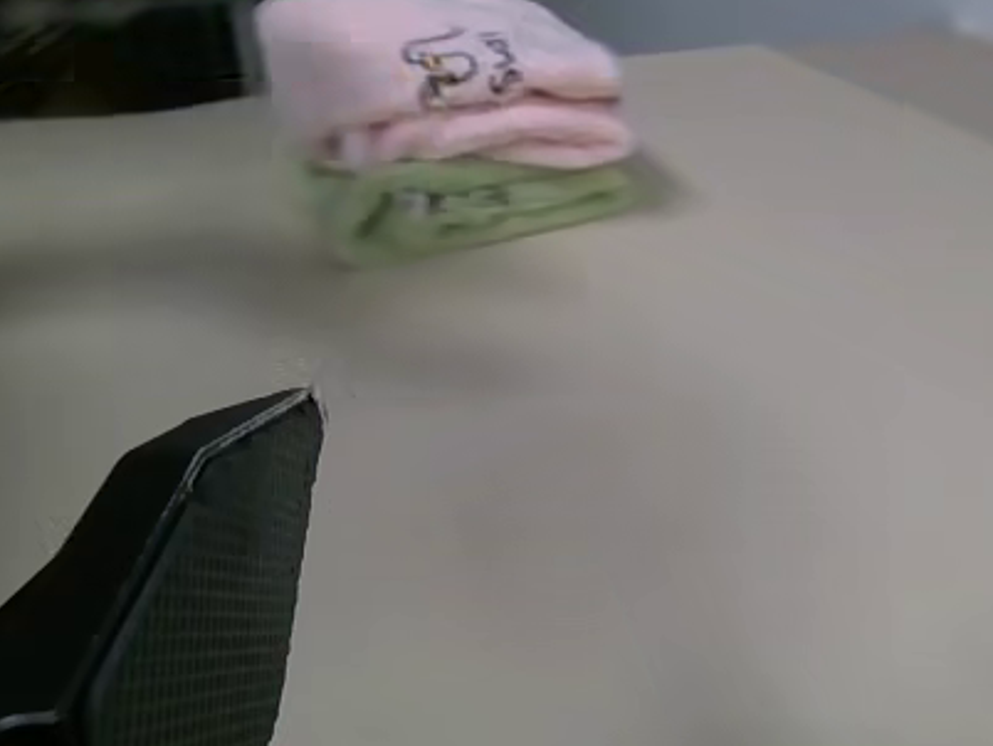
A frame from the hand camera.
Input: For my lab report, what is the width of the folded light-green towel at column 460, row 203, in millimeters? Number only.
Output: 42
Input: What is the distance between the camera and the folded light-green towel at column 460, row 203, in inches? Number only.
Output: 18.4
